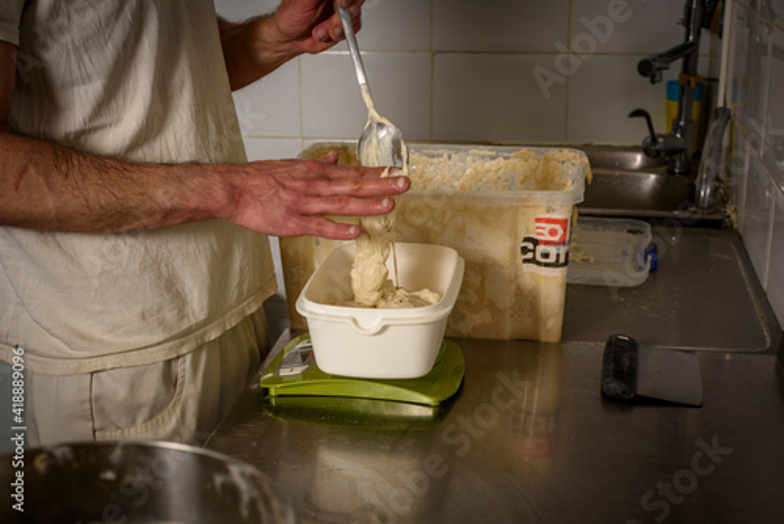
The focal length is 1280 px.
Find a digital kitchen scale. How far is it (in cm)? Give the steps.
Position in the image: (325, 385)
Opposite edges: (262, 375), (461, 382)
Size in the image = sqrt((461 - 262)^2 + (382 - 375)^2) = 199 px
Actual size ≈ 21.5 cm
Depth = focal length * actual size / size in the image = 1280 * 21.5 / 199 = 138.3 cm
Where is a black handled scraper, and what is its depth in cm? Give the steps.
Position in the image: (649, 372)
Opposite edges: (602, 361), (701, 385)
Size in the image = sqrt((701 - 602)^2 + (385 - 361)^2) = 102 px
Actual size ≈ 11.1 cm
Depth = focal length * actual size / size in the image = 1280 * 11.1 / 102 = 139.3 cm
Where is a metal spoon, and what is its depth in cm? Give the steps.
Position in the image: (377, 126)
Opposite edges: (341, 8), (388, 165)
Size in the image = sqrt((388 - 341)^2 + (165 - 8)^2) = 164 px
Actual size ≈ 18.0 cm
Depth = focal length * actual size / size in the image = 1280 * 18.0 / 164 = 140.5 cm
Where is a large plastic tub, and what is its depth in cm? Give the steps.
Position in the image: (482, 231)
Opposite edges: (281, 240), (569, 234)
Size in the image = sqrt((569 - 281)^2 + (240 - 234)^2) = 288 px
Actual size ≈ 33.8 cm
Depth = focal length * actual size / size in the image = 1280 * 33.8 / 288 = 150.2 cm
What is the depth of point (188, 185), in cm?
132.7
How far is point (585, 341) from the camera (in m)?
1.536
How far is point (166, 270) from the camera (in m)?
1.443
